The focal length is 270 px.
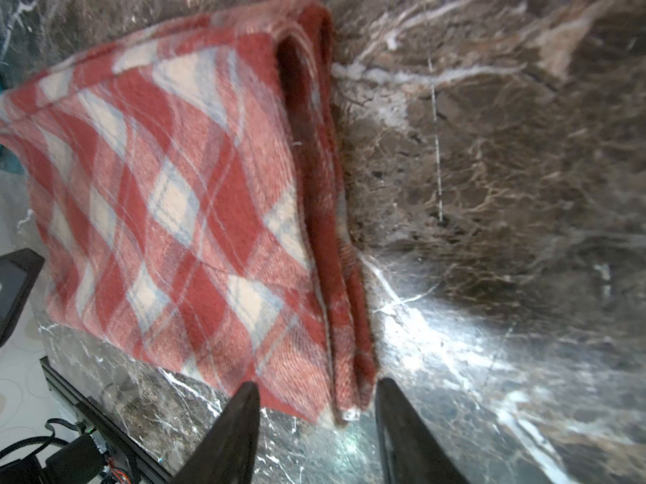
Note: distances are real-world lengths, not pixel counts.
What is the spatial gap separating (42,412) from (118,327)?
64.9 centimetres

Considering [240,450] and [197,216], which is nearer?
[240,450]

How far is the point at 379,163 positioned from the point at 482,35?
0.05 meters

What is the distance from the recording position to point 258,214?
4.77 inches

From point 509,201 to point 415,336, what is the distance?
68 mm

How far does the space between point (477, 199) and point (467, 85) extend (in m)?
0.04

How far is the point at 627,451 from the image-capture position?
0.324 feet

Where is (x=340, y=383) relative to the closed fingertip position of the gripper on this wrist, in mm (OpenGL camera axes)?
(11, -11, -31)

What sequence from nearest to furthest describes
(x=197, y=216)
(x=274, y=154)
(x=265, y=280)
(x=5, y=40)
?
1. (x=274, y=154)
2. (x=265, y=280)
3. (x=197, y=216)
4. (x=5, y=40)

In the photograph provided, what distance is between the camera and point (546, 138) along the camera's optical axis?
9.1cm

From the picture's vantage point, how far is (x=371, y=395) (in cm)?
14.3

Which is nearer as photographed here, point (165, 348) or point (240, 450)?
point (240, 450)

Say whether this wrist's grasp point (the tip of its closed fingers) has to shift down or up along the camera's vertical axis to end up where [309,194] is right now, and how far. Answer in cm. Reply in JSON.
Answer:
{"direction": "up", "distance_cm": 6.9}

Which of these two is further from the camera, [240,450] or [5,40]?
[5,40]

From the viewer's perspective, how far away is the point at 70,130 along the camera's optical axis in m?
0.22

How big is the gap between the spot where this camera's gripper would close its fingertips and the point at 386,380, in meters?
0.03

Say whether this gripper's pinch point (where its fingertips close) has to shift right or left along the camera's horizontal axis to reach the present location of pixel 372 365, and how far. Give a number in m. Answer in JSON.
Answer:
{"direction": "right", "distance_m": 0.028}

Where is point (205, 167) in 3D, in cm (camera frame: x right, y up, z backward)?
(-6.2, 3.7, -14.3)

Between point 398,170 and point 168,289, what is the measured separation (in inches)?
7.09

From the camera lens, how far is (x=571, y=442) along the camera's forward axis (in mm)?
107

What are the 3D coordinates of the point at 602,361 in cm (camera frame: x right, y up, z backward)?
(9.8, -3.9, -9.7)

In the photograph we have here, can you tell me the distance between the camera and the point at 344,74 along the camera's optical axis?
0.392 feet

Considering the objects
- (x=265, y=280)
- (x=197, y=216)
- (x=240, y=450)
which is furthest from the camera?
(x=197, y=216)

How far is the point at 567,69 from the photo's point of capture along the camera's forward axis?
85 millimetres

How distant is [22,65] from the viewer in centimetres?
29.6

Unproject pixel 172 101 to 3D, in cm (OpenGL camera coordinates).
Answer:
(-7.6, 6.6, -13.4)
